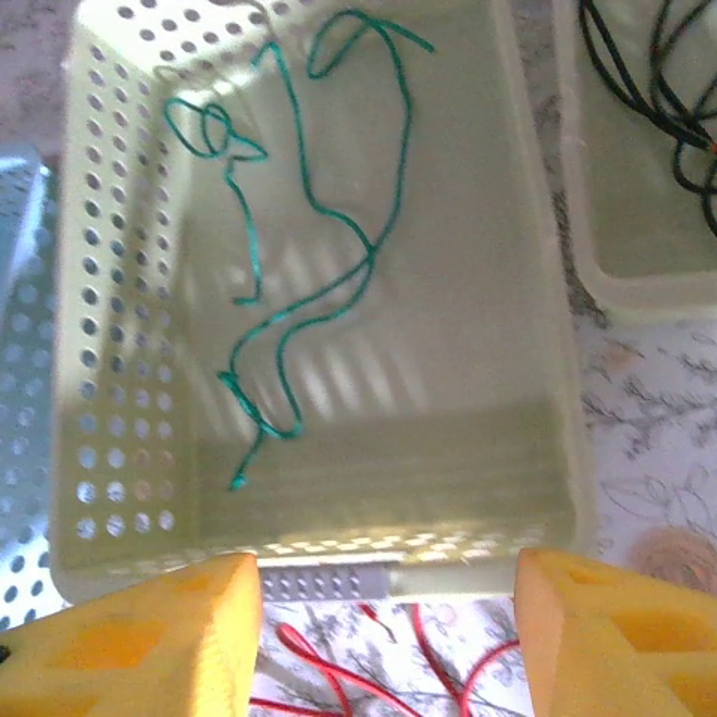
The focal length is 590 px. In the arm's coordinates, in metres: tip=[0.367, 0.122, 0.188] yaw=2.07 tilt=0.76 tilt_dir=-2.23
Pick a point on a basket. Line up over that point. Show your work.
Basket: at (438, 462)
Where the gripper would land: (501, 539)
Offset right in the picture: about -0.038 m
Offset up in the picture: about 0.030 m
Picture right, in the arm's axes = (cos(yaw), sin(yaw)) = (cos(2.07), sin(2.07)) = (-0.479, 0.878)
Picture up, in the arm's axes = (-sin(yaw), cos(yaw)) = (-0.878, -0.479)
Move = offset right * picture right + offset up * picture up = -0.038 * (-0.479, 0.878) + 0.030 * (-0.878, -0.479) = (-0.008, -0.048) m
Goal = tip + move = (0.367, 0.122) + (-0.008, -0.048) = (0.359, 0.074) m
Length of the move = sqrt((-0.008)^2 + (-0.048)^2) = 0.049 m
Lined up before moving (within 0.02 m)? 0.049 >= 0.02, so no
